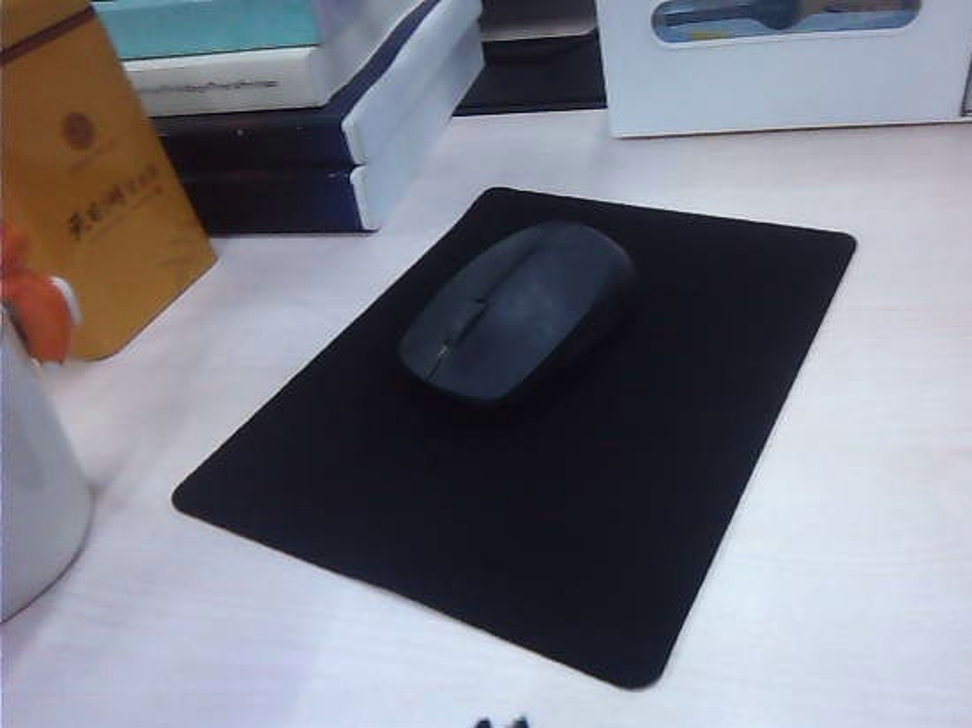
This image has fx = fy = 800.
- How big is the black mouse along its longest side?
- about 9.0 cm
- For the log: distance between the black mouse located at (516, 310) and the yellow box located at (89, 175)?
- about 18.5 cm
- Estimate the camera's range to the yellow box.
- about 32.0 cm
